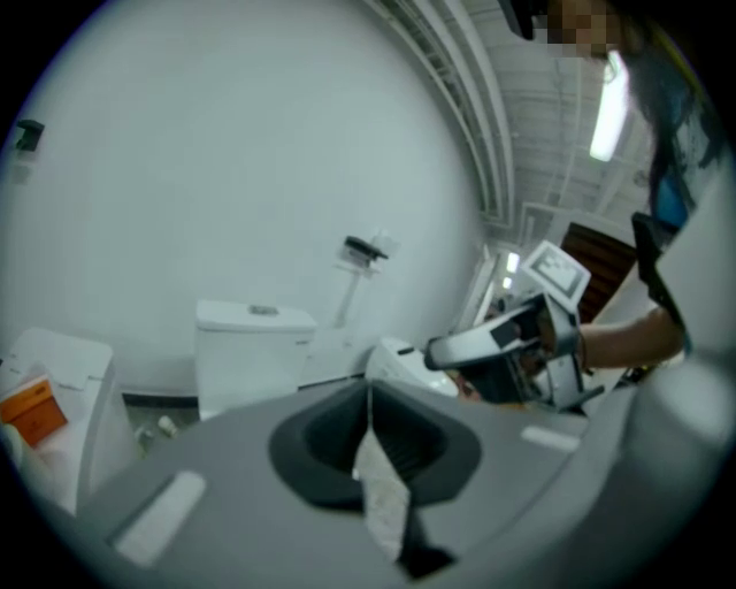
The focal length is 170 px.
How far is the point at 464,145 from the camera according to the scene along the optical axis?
146.5 centimetres

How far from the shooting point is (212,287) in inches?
22.30

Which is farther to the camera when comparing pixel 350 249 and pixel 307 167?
pixel 350 249

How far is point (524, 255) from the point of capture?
294.9 cm

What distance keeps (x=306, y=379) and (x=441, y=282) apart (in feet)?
5.933

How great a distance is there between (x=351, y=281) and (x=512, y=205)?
249.8 centimetres

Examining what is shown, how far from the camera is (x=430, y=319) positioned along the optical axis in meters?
2.263

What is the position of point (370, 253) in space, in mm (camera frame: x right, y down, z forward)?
(9, -239, 1005)

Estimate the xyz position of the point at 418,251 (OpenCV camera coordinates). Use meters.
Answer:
(0.427, -0.377, 1.471)

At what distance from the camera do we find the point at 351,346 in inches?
50.86

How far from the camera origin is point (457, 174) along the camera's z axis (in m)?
1.527

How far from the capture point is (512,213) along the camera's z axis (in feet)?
6.518

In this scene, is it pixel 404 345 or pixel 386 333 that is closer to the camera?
pixel 404 345

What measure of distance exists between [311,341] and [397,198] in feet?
3.412

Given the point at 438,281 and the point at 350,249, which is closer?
the point at 350,249

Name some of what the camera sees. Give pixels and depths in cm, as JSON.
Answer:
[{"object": "holder", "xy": [366, 247], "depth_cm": 94.9}]

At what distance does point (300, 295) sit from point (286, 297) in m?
0.075

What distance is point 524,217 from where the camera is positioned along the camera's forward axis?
1.958m
